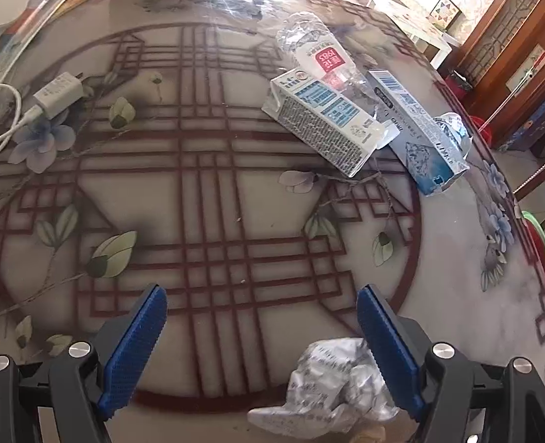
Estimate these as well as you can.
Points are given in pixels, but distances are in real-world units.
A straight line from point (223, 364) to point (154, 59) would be 0.299 m long.
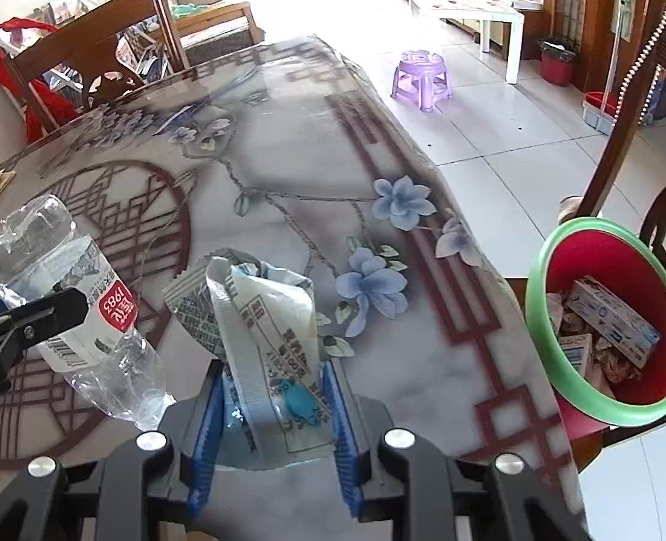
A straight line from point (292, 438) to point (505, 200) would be 1.366 m long.
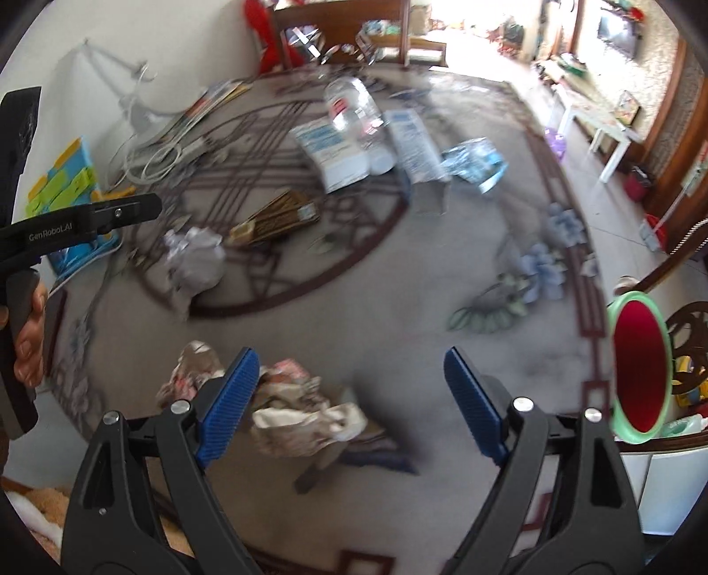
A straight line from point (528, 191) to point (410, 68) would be 0.449 m long.
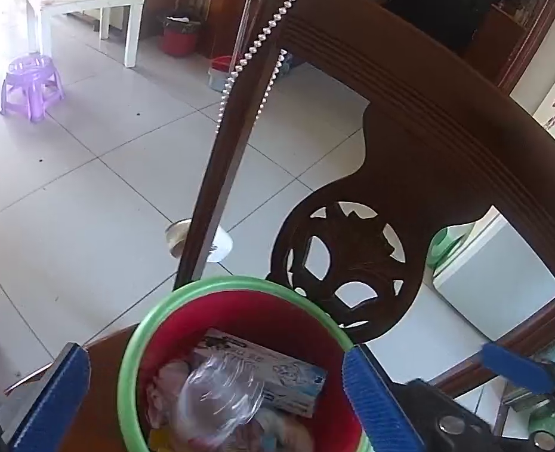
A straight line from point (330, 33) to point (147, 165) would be 1.165 m long.
